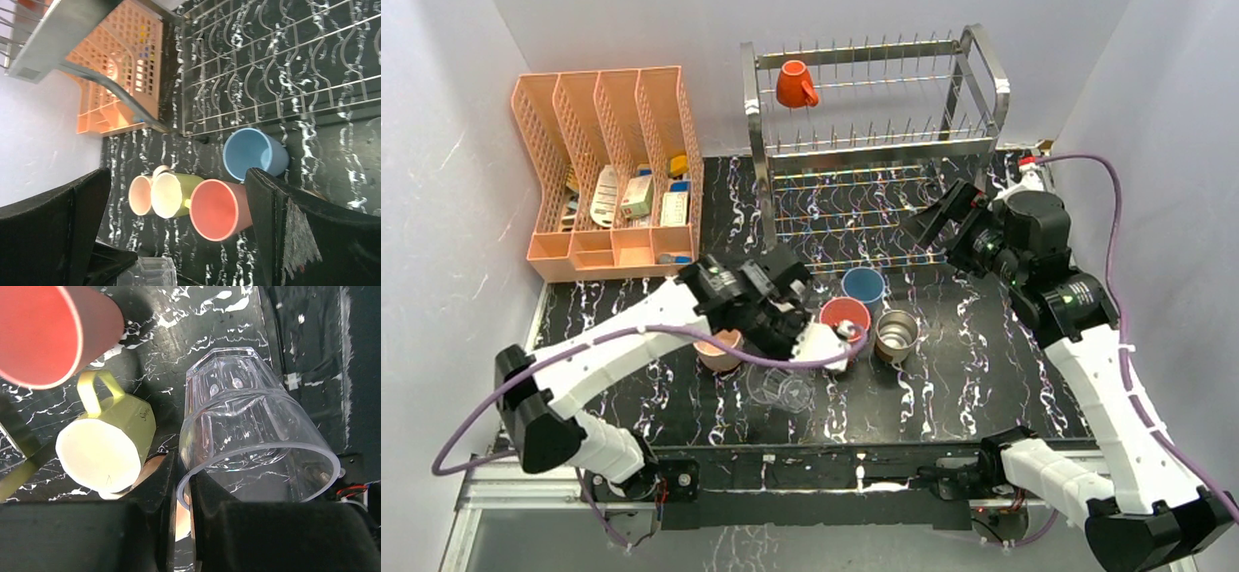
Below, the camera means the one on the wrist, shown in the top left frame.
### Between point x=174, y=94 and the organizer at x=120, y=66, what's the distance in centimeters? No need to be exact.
19 cm

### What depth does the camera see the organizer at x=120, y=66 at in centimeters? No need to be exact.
67 cm

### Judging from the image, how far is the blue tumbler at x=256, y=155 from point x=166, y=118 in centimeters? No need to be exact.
30 cm

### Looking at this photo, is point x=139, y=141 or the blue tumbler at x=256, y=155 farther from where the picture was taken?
point x=139, y=141

